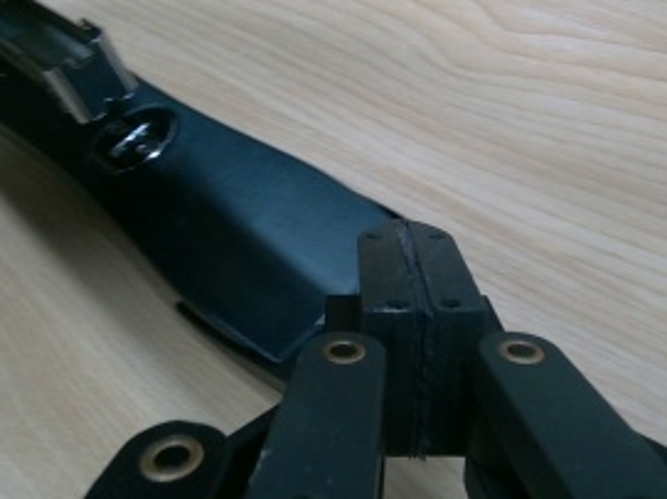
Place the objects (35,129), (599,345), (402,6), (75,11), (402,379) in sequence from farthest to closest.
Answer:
(75,11)
(402,6)
(35,129)
(599,345)
(402,379)

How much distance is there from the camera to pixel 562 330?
4.74 inches

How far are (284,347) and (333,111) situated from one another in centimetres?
9.6

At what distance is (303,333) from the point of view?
0.101 m

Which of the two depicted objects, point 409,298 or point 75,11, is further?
point 75,11

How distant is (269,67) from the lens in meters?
0.192

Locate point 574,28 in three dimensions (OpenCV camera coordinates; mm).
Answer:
(82, -75, 175)

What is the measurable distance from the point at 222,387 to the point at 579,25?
0.162 m

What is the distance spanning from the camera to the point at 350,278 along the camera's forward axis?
0.107 m

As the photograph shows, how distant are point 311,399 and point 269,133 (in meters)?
0.126

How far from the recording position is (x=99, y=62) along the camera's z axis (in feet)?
0.448

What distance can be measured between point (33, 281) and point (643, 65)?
19.4 centimetres

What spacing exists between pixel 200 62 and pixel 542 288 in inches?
5.80

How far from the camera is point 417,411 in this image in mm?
76

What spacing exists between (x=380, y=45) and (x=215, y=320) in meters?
0.117

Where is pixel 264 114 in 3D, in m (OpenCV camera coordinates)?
(-0.023, -0.045, 0.178)

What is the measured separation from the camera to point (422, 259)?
0.279 ft

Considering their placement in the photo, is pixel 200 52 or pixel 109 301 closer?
pixel 109 301

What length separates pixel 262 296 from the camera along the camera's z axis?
0.113m

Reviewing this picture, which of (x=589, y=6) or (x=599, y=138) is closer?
(x=599, y=138)

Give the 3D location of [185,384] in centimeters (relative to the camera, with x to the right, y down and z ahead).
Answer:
(-3.5, 3.2, 13.0)

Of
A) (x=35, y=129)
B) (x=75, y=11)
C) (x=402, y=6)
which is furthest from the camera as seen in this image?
(x=75, y=11)

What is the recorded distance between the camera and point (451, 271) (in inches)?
3.22
